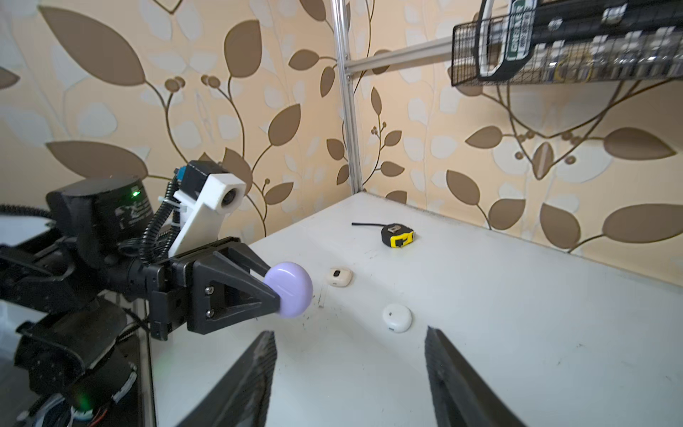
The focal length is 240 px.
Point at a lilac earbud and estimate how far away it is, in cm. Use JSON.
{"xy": [288, 279], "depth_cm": 22.7}
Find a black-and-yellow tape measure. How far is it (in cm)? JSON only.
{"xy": [397, 235], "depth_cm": 59.0}
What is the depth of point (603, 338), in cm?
34.4
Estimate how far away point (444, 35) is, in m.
0.57
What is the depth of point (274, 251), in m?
0.66
